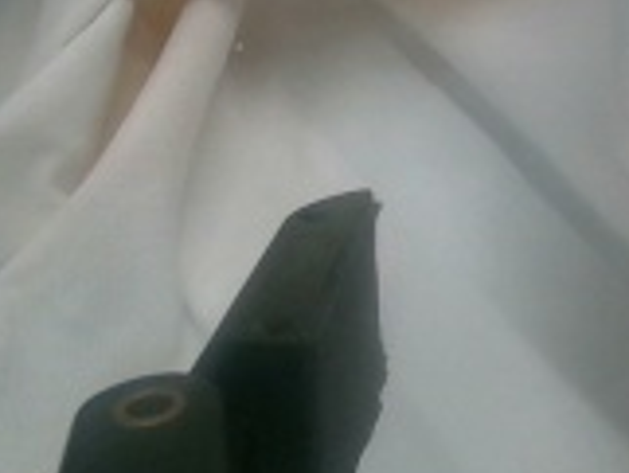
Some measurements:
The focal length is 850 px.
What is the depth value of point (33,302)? roughly 8.0 in
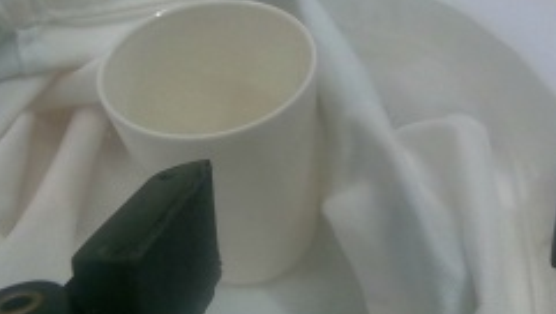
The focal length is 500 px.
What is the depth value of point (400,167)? roughly 6.1 in
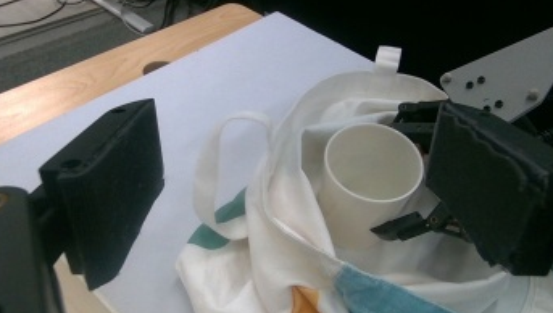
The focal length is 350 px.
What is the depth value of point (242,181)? roughly 14.0 in
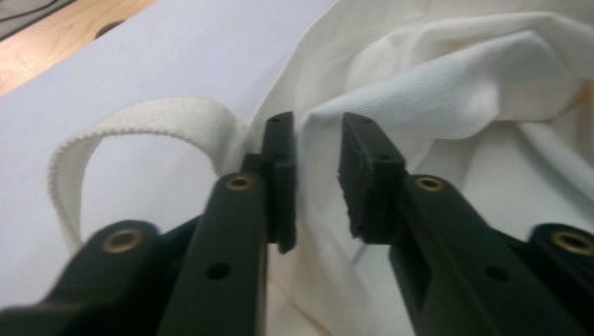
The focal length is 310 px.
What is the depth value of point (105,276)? roughly 2.1 in
